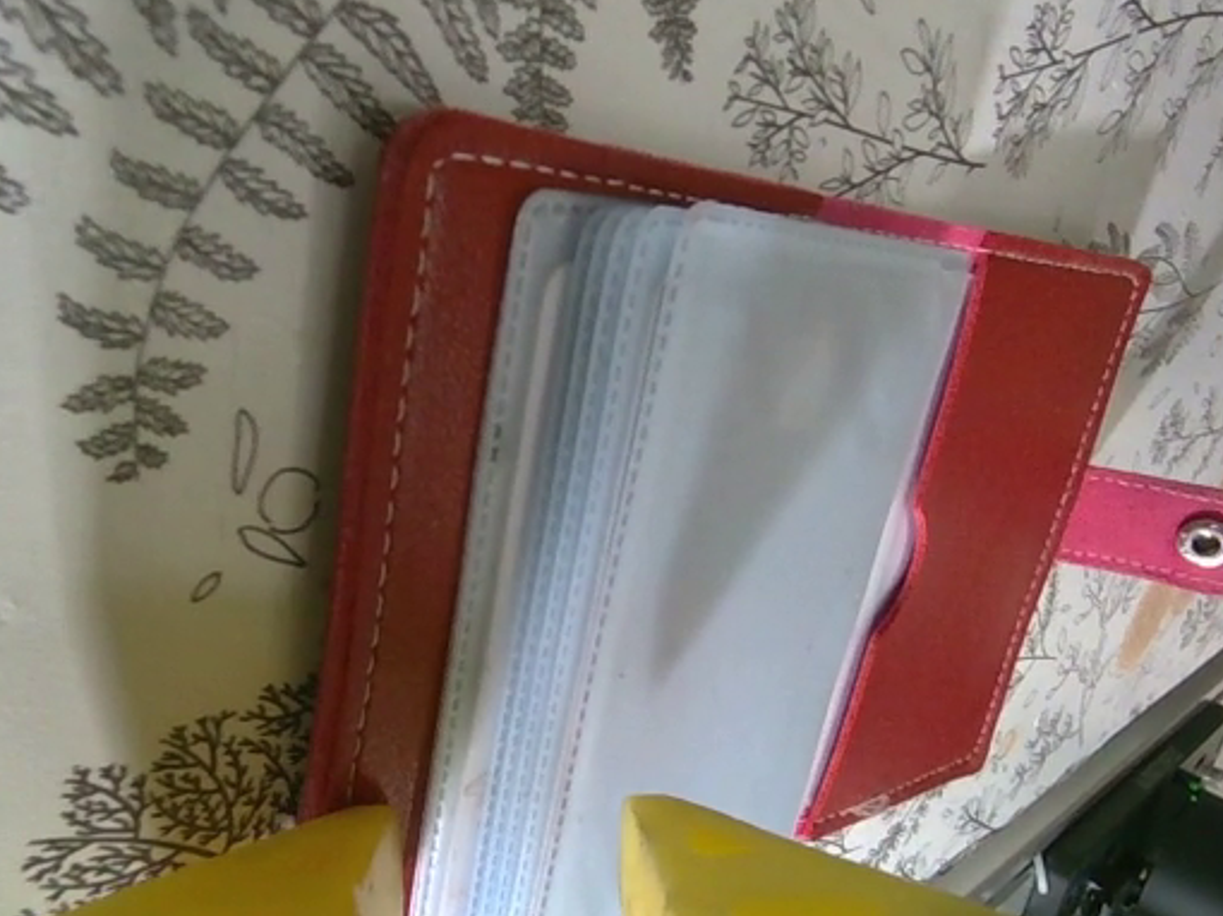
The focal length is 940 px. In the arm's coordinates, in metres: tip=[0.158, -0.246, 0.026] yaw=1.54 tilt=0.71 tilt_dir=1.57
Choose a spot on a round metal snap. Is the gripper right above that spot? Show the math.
Round metal snap: pixel (1209, 540)
Where the gripper would land: (491, 829)
Offset right in the picture ≈ 0.151 m
Offset up in the picture ≈ -0.009 m, ignoring height (the point only appears above the landing spot because of the viewpoint)
Picture right, in the arm's axes = (cos(yaw), sin(yaw)) = (cos(1.54), sin(1.54)) = (0.031, 1.000)
Picture up, in the arm's axes = (-sin(yaw), cos(yaw)) = (-1.000, 0.031)
Move = offset right * picture right + offset up * picture up = 0.151 * (0.031, 1.000) + (-0.009) * (-1.000, 0.031) = (0.014, 0.151) m
New position = tip + move = (0.158, -0.246) + (0.014, 0.151) = (0.172, -0.095) m
Length of the move = sqrt(0.014^2 + 0.151^2) = 0.152 m
Lined up (within 0.02 m)? 0.152 >= 0.02, so no
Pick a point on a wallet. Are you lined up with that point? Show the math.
Wallet: pixel (718, 478)
Where the gripper would land: (491, 829)
Offset right in the picture ≈ 0.026 m
Offset up in the picture ≈ 0.033 m
Picture right, in the arm's axes = (cos(yaw), sin(yaw)) = (cos(1.54), sin(1.54)) = (0.031, 1.000)
Picture up, in the arm's axes = (-sin(yaw), cos(yaw)) = (-1.000, 0.031)
Move = offset right * picture right + offset up * picture up = 0.026 * (0.031, 1.000) + 0.033 * (-1.000, 0.031) = (-0.032, 0.027) m
New position = tip + move = (0.158, -0.246) + (-0.032, 0.027) = (0.126, -0.219) m
Length of the move = sqrt((-0.032)^2 + 0.027^2) = 0.042 m
Lined up (within 0.02 m)? 0.042 >= 0.02, so no
